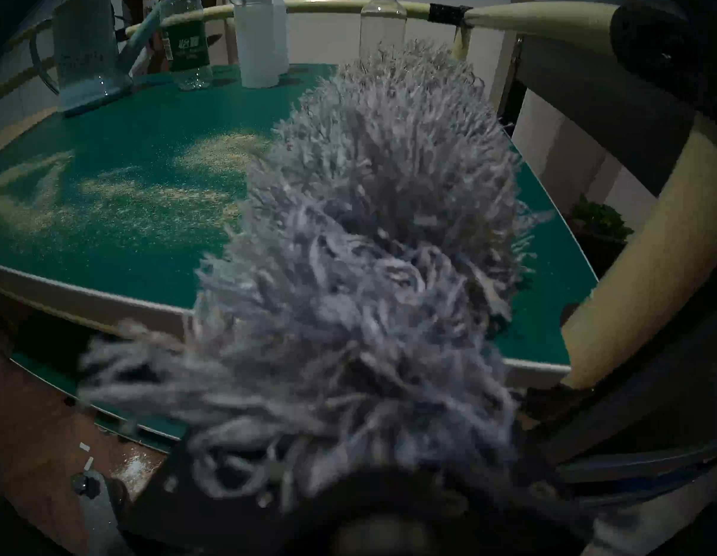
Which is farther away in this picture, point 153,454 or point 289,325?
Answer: point 153,454
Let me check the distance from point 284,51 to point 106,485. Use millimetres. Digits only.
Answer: 1026
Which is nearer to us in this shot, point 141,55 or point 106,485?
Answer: point 106,485
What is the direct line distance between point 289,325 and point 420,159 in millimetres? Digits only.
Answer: 62
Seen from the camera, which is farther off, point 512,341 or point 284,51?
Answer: point 284,51
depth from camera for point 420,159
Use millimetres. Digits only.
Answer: 87
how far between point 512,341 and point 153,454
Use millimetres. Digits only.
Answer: 983
